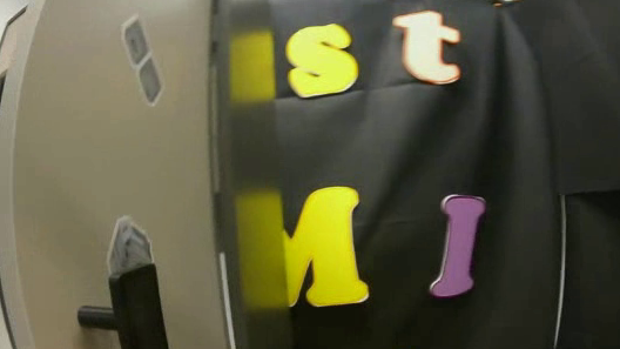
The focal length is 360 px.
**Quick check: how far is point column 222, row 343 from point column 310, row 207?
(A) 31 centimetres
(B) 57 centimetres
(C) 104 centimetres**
(B) 57 centimetres

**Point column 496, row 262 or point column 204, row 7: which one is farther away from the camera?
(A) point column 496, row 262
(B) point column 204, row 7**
(A) point column 496, row 262

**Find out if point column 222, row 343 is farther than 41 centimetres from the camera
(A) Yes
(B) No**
(B) No

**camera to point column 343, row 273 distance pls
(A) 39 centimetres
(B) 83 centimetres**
(B) 83 centimetres

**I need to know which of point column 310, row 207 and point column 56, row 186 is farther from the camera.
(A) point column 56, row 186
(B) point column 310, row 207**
(B) point column 310, row 207

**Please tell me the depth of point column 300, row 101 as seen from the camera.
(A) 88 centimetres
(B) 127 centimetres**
(A) 88 centimetres

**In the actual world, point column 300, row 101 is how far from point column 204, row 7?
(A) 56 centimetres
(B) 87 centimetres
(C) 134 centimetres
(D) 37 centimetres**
(A) 56 centimetres

